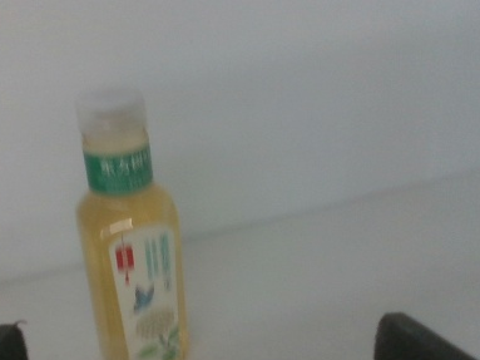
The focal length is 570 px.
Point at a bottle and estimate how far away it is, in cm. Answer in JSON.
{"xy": [127, 217], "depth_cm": 35.2}
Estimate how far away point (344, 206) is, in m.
0.64
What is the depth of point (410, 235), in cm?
57.7
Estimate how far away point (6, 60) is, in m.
0.44
